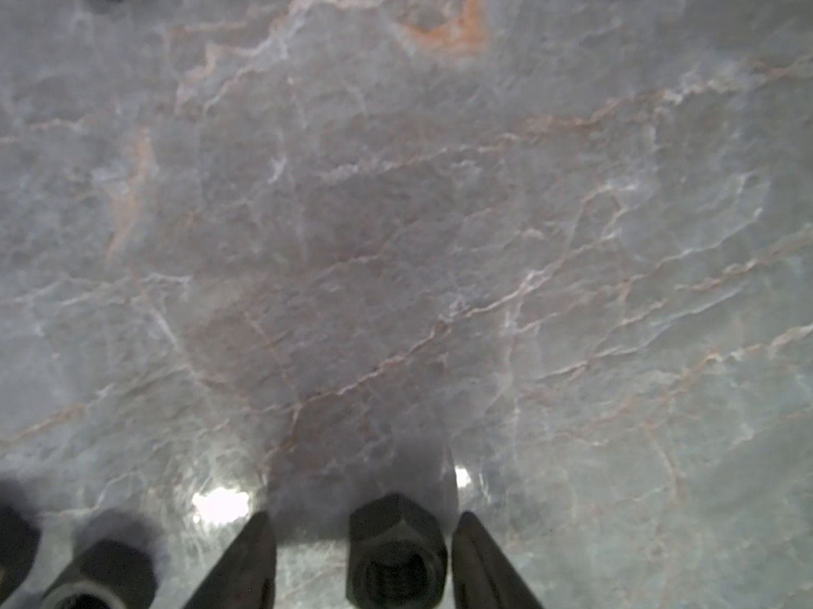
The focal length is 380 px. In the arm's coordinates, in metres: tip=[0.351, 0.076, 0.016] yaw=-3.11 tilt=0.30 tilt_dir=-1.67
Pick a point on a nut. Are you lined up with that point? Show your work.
Nut: pixel (396, 556)
Where the gripper would land: (360, 540)
Offset right in the picture: about 0.009 m
Offset up in the picture: about -0.002 m
Picture right, in the arm's axes = (cos(yaw), sin(yaw)) = (cos(-3.11), sin(-3.11)) = (-1.000, -0.032)
Picture up, in the arm's axes = (-sin(yaw), cos(yaw)) = (0.032, -1.000)
Move = offset right * picture right + offset up * picture up = 0.009 * (-1.000, -0.032) + (-0.002) * (0.032, -1.000) = (-0.009, 0.002) m
New position = tip + move = (0.351, 0.076) + (-0.009, 0.002) = (0.342, 0.078) m
Length of the move = sqrt((-0.009)^2 + 0.002^2) = 0.009 m
Lined up (within 0.02 m)? 0.009 < 0.02, so yes
